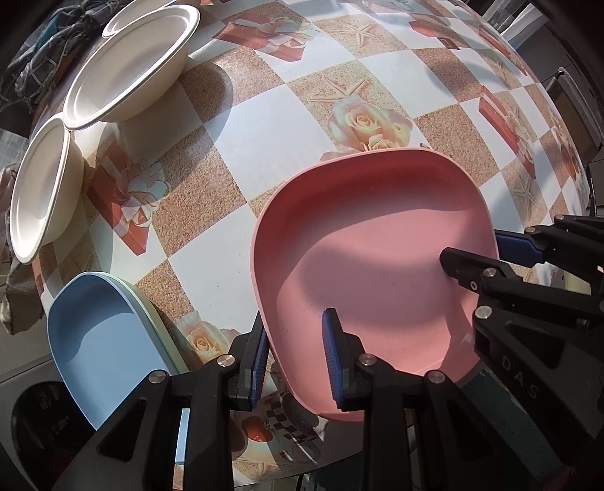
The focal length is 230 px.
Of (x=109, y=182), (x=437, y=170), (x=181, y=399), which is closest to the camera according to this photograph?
(x=181, y=399)

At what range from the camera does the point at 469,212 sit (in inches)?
4.37

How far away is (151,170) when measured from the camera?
0.128 metres

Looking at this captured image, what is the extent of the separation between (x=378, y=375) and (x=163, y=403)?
0.070m

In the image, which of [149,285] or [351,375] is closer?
[351,375]

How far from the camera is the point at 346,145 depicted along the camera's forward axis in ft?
0.415

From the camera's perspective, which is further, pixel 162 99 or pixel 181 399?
pixel 162 99

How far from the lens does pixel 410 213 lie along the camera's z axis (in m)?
0.123

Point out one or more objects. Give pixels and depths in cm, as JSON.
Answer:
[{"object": "square plate", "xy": [377, 246], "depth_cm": 12.5}]

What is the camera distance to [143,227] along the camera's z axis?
0.422 ft

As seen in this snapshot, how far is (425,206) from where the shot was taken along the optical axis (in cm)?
12.2

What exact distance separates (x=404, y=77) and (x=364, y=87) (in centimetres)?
4.0

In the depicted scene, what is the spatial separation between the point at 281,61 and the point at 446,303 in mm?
204

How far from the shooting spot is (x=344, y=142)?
12.6 cm

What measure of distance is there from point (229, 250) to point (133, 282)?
0.249ft

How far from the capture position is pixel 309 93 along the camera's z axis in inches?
4.94

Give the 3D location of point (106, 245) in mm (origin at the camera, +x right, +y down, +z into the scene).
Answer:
(-140, -9, 129)

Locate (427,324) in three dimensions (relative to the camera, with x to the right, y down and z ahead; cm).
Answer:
(8.3, 4.3, 12.6)
